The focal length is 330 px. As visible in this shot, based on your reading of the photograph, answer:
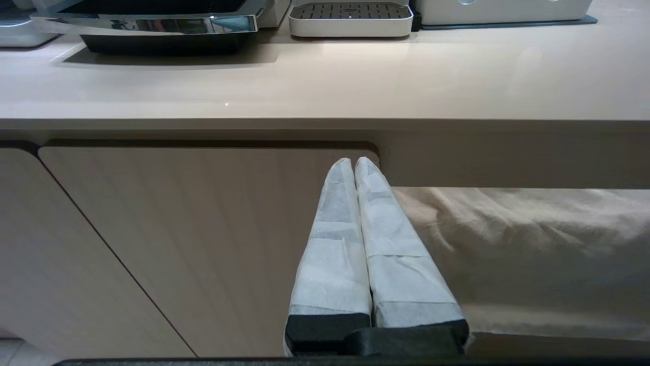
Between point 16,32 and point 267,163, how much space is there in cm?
46.1

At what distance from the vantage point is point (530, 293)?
698 mm

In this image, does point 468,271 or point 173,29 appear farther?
point 468,271

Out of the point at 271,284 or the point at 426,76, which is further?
the point at 271,284

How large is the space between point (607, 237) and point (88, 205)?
2.967 feet

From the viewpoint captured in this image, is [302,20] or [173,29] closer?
[173,29]

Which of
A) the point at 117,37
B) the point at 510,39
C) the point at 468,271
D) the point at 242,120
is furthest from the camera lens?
the point at 468,271

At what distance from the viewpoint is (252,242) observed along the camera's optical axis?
0.49 meters

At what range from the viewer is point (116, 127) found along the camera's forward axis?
36.5cm

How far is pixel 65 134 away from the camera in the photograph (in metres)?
0.39

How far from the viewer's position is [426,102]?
1.202ft

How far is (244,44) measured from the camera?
50.1 centimetres

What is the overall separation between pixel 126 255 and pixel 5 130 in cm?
23.9

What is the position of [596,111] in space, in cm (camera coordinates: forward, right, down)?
(34.7, 28.5, -8.0)

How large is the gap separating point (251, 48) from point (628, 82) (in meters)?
0.49

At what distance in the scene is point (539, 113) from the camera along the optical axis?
0.35 meters

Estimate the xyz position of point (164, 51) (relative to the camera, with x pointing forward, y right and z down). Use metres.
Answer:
(0.471, -0.234, -0.195)

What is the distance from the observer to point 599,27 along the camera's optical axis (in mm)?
534

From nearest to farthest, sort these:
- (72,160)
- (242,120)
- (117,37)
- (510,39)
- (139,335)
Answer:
1. (242,120)
2. (72,160)
3. (117,37)
4. (510,39)
5. (139,335)

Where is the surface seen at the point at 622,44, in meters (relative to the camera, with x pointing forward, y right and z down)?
(0.479, 0.429, -0.207)

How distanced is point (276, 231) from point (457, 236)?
391mm

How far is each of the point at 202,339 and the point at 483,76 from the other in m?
0.78

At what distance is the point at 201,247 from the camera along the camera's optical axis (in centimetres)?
50.6
